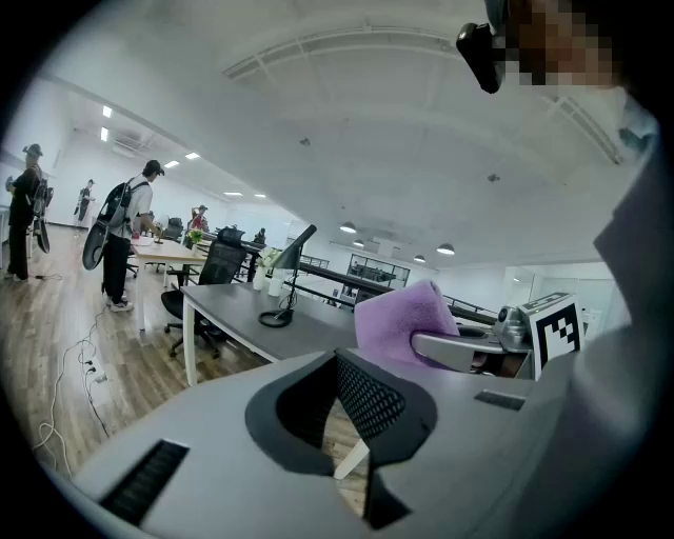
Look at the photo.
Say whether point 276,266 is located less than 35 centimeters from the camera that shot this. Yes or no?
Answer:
no
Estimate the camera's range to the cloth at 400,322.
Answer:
17.5 centimeters or so.
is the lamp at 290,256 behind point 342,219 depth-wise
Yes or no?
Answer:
no
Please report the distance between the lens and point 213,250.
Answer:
Maybe 140.6 centimeters.
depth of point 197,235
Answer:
I'd say 143.5 centimeters.
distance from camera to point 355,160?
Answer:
It's about 318.7 centimeters away.
